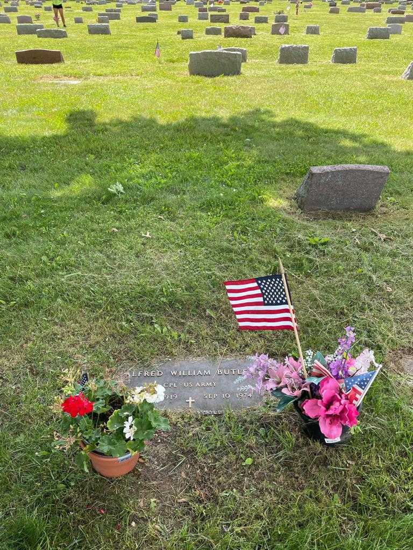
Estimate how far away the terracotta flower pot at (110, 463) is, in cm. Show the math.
Endpoints: (87, 456), (138, 458)
True span: about 30.6 cm
Span in pixels = sqrt((138 - 87)^2 + (458 - 456)^2) = 51 px
Focal length: about 380 px
Distance from the camera = focal length * true span / span in pixels = 380 * 30.6 / 51 = 228.0 cm
